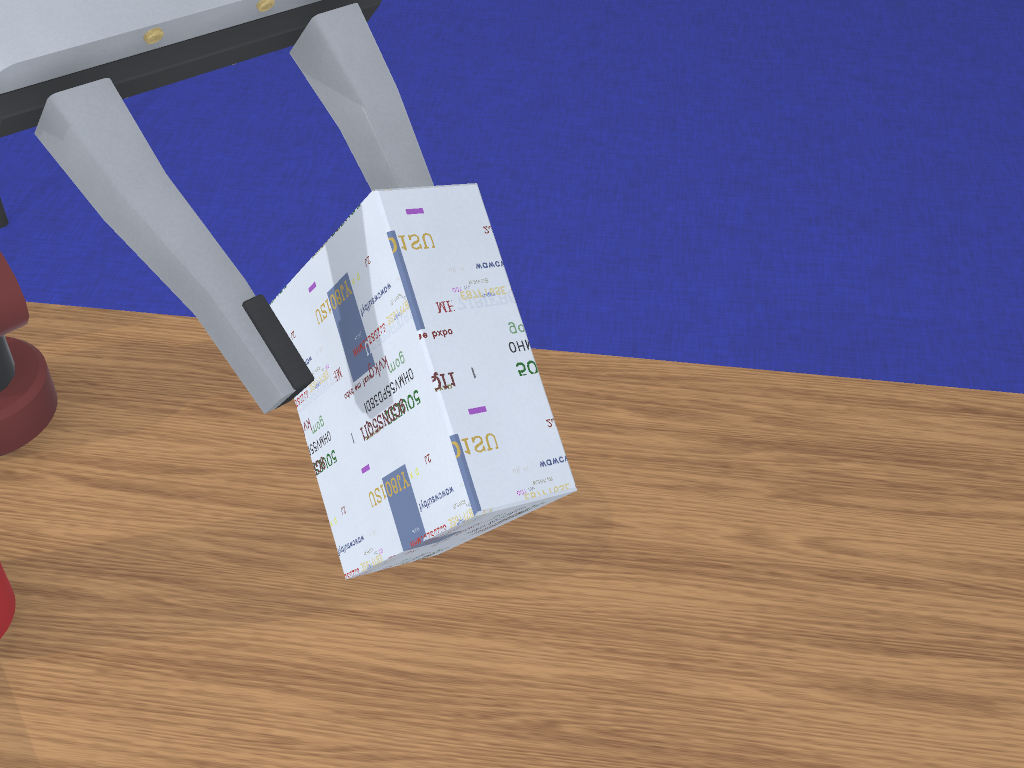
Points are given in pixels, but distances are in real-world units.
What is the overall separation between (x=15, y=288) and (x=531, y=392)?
523 millimetres

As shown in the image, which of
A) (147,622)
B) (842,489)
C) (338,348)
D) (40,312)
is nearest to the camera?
(338,348)

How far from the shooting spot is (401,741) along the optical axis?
24.30 inches

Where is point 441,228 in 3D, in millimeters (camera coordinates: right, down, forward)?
(-17, -37, 290)

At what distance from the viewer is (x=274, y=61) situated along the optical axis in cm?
262.9

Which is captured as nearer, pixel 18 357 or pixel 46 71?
pixel 46 71

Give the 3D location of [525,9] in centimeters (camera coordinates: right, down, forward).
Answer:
(3.2, -87.6, 282.1)

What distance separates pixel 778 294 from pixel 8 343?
4.915ft

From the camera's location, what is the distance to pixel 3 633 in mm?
662

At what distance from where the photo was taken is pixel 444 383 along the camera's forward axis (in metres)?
0.276

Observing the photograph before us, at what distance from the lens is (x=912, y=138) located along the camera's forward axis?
2.425 metres

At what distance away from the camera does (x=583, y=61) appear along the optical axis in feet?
8.669

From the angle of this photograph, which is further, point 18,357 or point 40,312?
point 40,312

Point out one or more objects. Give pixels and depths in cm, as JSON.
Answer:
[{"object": "box", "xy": [419, 380], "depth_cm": 28.0}]

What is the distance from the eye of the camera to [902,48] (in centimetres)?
270.0

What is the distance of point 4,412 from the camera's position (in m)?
0.741

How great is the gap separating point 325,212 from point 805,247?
873 millimetres

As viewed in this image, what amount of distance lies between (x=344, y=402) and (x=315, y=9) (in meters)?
0.111
